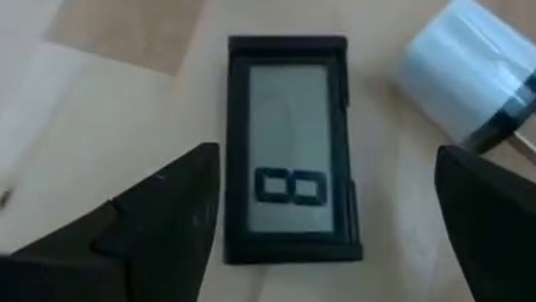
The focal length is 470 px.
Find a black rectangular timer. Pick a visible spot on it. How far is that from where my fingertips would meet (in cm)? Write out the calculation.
Where the fingertips would meet: at (330, 165), depth ≈ 10.9 cm
Black rectangular timer: at (292, 209), depth ≈ 12.1 cm
Forward = object depth - fingertip depth = 12.1 - 10.9 = 1.2 cm
Right of the fingertips ≈ -0.9 cm
Down from the fingertips ≈ 1.3 cm
Straight-line distance = sqrt(forward^2 + right^2 + down^2) = sqrt(1.2^2 + (-0.9)^2 + 1.3^2) = 2.0 cm
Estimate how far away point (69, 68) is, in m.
0.147
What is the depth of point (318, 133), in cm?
12.9
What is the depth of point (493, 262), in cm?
8.2
